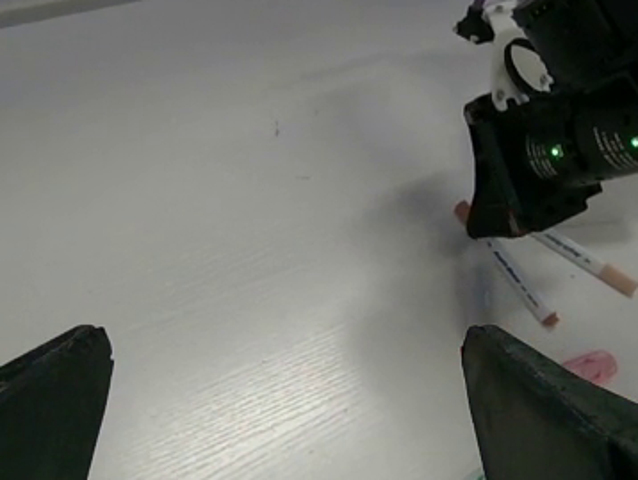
how far past pixel <364, 263> is pixel <392, 84>, depth-wise
Roughly is fine.
The distance from the camera to pixel <392, 84> exceeds that to pixel <364, 263> by 124mm.
Say the depth of pixel <588, 323>. Roughly is fine.
From where the picture was taken, pixel <588, 323> is about 538mm away.
When you look at this picture and think about how far things are from the camera, which would you say is nearer, pixel <98, 150> or pixel <601, 477>?
Of pixel <601, 477> and pixel <98, 150>, the one nearer the lens is pixel <601, 477>.
How far does the camera sit from pixel <273, 195>? Roughly is fine.
In camera coordinates, pixel <273, 195> has a depth of 549mm.
